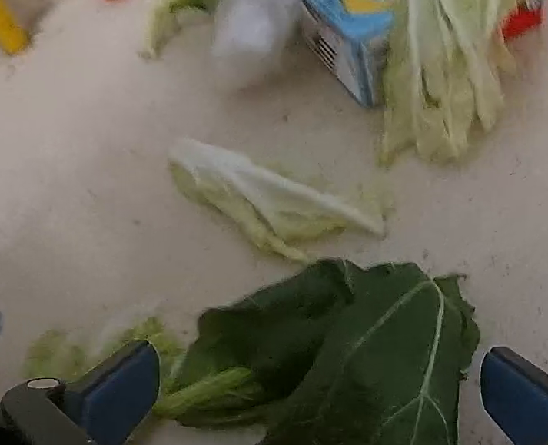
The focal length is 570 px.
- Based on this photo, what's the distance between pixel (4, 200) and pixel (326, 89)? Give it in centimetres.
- 17.7 cm
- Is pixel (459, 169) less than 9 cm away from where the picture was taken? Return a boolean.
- false
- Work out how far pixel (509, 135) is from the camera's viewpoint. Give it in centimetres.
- 21.7 cm
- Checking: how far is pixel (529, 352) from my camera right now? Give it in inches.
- 6.5 in
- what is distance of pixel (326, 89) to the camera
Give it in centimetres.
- 26.1 cm
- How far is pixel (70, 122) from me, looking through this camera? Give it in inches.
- 12.1 in
